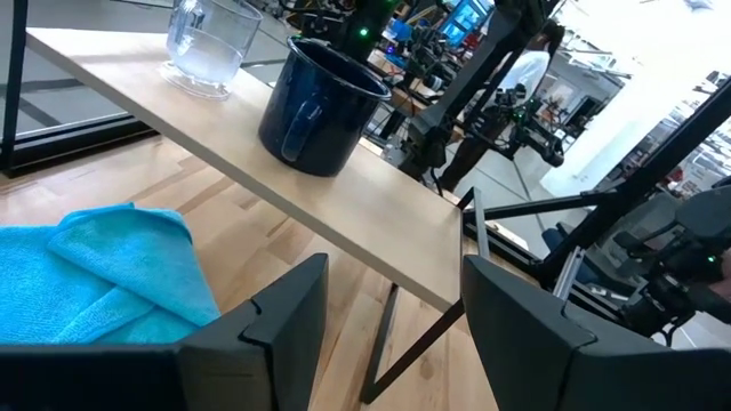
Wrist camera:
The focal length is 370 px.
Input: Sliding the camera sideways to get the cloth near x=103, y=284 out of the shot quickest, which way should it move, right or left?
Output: right
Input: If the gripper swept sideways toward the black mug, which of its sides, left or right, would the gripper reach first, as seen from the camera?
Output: right
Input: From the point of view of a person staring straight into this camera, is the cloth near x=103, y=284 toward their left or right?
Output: right
